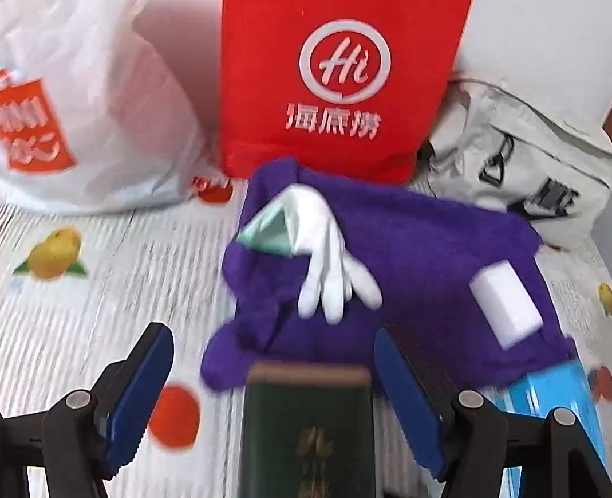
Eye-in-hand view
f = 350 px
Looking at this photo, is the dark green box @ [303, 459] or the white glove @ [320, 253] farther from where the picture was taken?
the white glove

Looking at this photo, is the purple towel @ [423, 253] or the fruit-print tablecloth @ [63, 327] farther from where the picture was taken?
the purple towel

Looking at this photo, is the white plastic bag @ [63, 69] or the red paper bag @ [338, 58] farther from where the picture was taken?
the red paper bag

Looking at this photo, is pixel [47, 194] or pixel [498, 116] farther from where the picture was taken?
pixel [498, 116]

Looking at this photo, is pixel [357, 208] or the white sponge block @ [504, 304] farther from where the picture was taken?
pixel [357, 208]

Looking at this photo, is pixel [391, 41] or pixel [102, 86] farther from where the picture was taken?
pixel [391, 41]

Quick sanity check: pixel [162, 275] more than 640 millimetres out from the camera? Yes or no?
no

